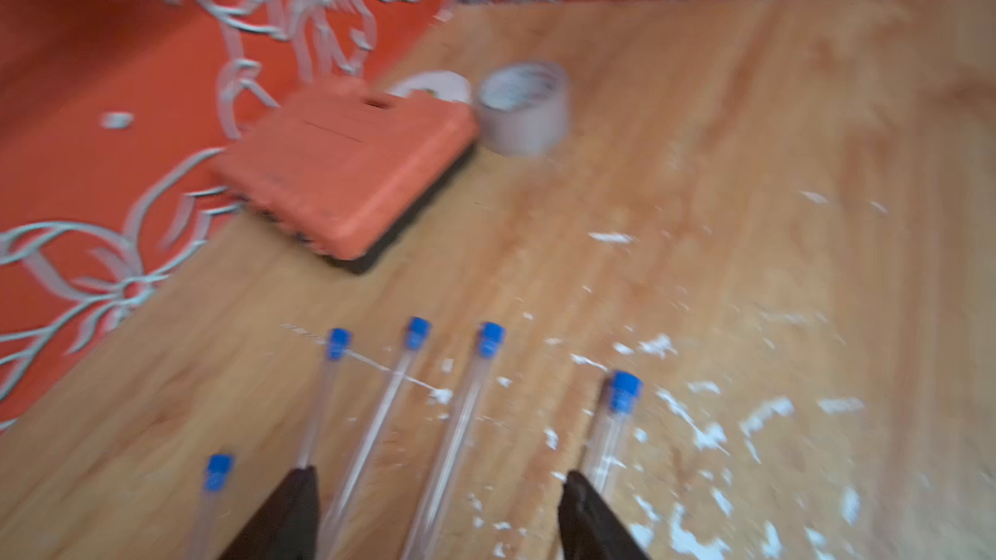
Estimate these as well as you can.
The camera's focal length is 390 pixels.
**Give the horizontal offset in the image from the fingertips to the orange case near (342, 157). Use inches.**
left 3.8

**For the whitish tape roll near (522, 103), what's the left/right correction for the gripper? Use inches.**
right 3.2

**How far do the fingertips need to slide left or right to match up with the blue stopper near (490, 330)? Use inches.**
right 1.4

**How far does the hand need to go straight ahead to be even with the orange case? Use inches. Leave out the unit.**
13.0

**the depth at the blue stopper near (490, 330)? Use inches. Leave out the unit.**
11.2

